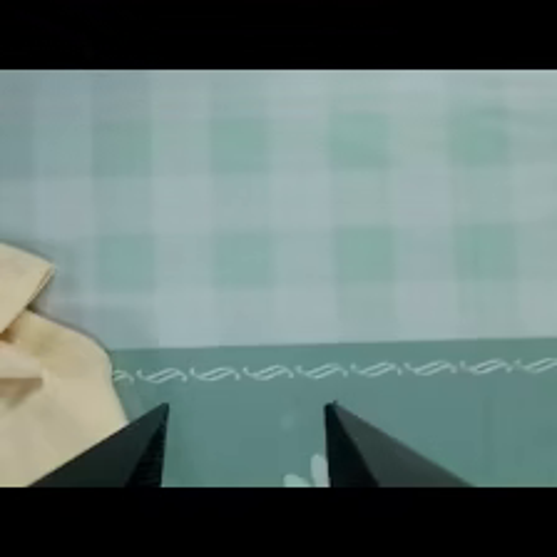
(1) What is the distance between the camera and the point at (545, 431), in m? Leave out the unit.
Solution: 0.377
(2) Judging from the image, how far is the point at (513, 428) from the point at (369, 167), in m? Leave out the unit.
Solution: 0.199
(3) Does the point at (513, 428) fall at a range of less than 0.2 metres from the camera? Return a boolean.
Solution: false
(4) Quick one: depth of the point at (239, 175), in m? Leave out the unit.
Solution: 0.391
